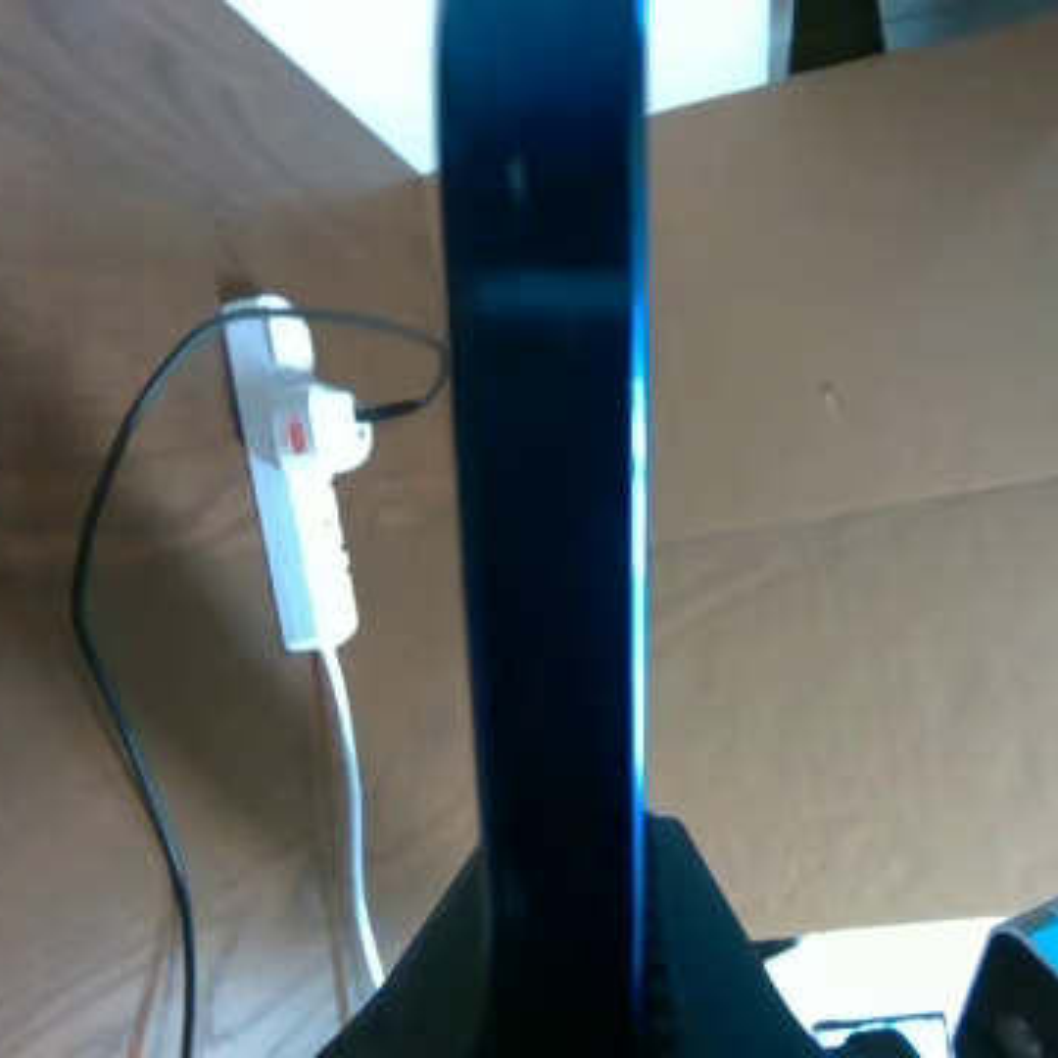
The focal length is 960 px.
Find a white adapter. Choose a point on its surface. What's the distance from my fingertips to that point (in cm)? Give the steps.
Where the fingertips would meet: pixel (588, 867), depth ≈ 9.5 cm
White adapter: pixel (307, 439), depth ≈ 52.4 cm
Ahead = object depth - fingertip depth = 52.4 - 9.5 = 42.9 cm
Right of the fingertips ≈ -15.9 cm
Down from the fingertips ≈ -8.3 cm
Total distance = √(ahead² + right² + down²) = √(42.9² + (-15.9)² + (-8.3)²) = 46.5 cm
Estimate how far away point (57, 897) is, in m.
0.358
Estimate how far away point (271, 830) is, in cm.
51.1
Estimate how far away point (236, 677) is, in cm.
50.3
